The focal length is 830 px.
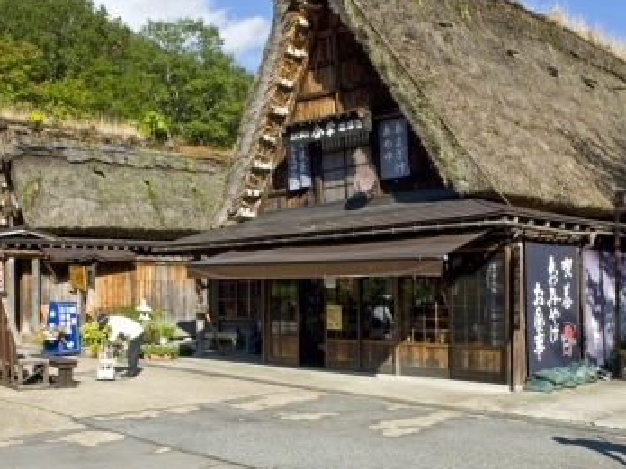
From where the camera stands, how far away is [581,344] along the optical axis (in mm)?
14289

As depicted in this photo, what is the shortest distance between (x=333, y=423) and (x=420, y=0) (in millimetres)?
10691

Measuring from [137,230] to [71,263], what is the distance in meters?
3.08

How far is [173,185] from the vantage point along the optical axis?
2908 cm

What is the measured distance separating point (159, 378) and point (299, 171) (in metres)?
5.55

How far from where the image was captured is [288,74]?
18499 millimetres

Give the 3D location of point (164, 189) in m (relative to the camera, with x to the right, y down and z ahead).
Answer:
(-5.04, -1.53, 28.66)

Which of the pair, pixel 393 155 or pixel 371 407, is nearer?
pixel 371 407

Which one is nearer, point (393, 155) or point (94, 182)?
point (393, 155)

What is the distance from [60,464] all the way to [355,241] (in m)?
7.82

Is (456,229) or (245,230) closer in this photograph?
(456,229)

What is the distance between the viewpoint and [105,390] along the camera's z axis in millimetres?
14060

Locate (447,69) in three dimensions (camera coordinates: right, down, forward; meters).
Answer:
(2.63, -3.24, 16.21)

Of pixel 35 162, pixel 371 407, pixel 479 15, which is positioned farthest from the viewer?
pixel 35 162

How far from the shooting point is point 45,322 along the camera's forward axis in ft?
76.0

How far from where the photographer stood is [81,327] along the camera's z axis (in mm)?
20828

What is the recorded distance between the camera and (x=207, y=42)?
5638 centimetres

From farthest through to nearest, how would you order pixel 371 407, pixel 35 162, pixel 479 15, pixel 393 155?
1. pixel 35 162
2. pixel 479 15
3. pixel 393 155
4. pixel 371 407

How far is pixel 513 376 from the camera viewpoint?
13.0 meters

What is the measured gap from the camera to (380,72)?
15471mm

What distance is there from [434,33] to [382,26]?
1701mm

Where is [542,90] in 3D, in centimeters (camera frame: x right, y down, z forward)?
(517, -325, 1852)

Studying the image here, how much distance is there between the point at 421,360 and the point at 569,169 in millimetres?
4642
